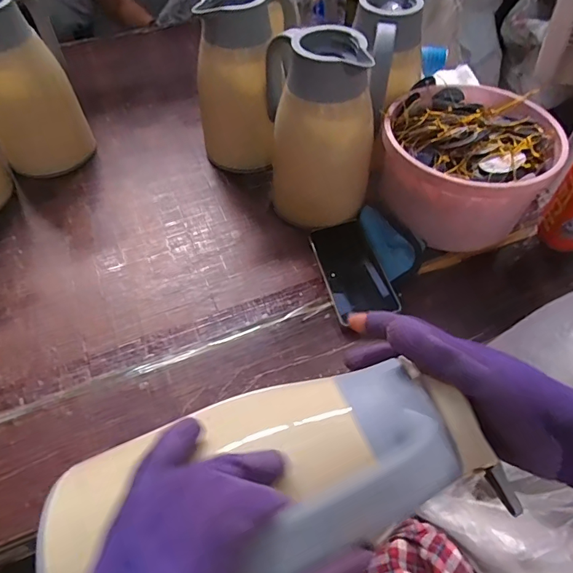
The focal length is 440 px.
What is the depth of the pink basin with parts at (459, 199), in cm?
61.5
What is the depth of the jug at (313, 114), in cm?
60.4
